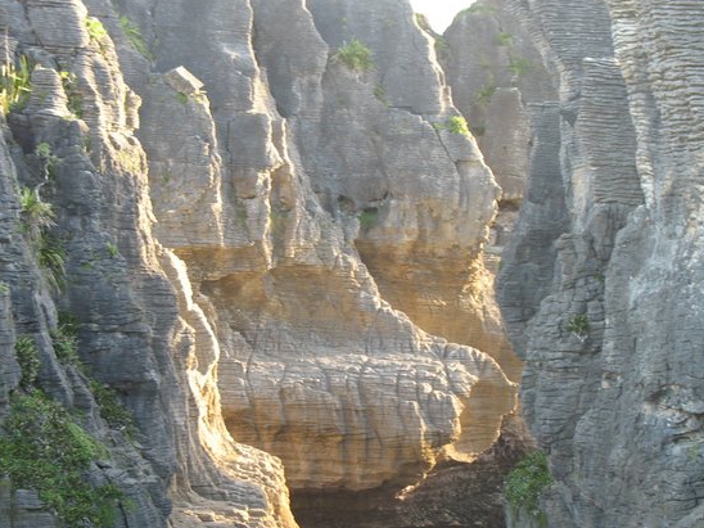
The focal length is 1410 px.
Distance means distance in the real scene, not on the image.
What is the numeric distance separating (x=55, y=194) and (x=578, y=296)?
877 cm

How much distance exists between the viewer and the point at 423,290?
37.6 metres

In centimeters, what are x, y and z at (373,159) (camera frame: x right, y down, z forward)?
(56, -273, 3707)

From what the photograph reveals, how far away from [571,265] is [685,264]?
369 centimetres

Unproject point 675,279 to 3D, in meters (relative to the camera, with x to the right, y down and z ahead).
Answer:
(4.75, 0.23, 20.69)

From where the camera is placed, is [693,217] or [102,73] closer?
[693,217]

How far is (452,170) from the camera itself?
36679mm

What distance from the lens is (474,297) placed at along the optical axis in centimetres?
3792

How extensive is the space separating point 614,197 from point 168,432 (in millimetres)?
8415

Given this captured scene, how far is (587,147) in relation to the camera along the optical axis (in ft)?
77.8

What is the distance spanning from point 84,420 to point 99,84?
7.21 meters

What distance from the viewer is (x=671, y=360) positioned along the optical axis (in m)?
20.6

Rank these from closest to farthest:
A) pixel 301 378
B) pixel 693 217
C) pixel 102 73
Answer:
pixel 693 217 < pixel 102 73 < pixel 301 378

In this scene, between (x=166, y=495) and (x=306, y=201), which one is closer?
(x=166, y=495)

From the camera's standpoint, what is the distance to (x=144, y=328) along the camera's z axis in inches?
894

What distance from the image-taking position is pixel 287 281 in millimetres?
34755

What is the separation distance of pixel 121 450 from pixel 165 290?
11.8ft

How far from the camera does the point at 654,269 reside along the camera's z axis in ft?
69.7

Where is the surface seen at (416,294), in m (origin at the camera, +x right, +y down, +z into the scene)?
(1.73, 0.82, 37.58)

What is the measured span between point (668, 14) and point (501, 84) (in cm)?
2067

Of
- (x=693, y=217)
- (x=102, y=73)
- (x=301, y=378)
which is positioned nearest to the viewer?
(x=693, y=217)

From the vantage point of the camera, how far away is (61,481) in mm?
18782
